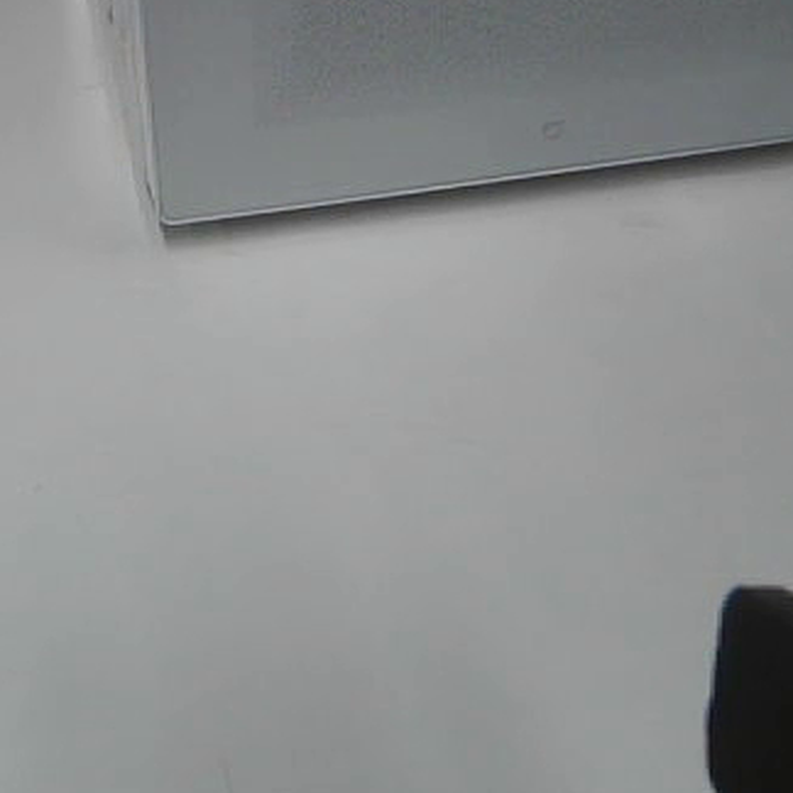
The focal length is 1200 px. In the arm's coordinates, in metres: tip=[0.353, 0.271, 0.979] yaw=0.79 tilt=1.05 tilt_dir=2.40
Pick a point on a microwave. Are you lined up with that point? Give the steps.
Microwave: at (338, 33)
Spot straight below the gripper: below the picture
Error right in the picture ≈ 0.036 m
Error up in the picture ≈ 0.348 m
Picture right, in the arm's axes = (cos(yaw), sin(yaw)) = (cos(0.79), sin(0.79)) = (0.704, 0.710)
Picture up, in the arm's axes = (-sin(yaw), cos(yaw)) = (-0.710, 0.704)
Move = error right * picture right + error up * picture up = 0.036 * (0.704, 0.710) + 0.348 * (-0.710, 0.704) = (-0.222, 0.271) m
Target = tip + move = (0.353, 0.271) + (-0.222, 0.271) = (0.131, 0.542) m
Length of the move = sqrt((-0.222)^2 + 0.271^2) = 0.350 m
Lined up (within 0.02 m)? 0.350 >= 0.02, so no
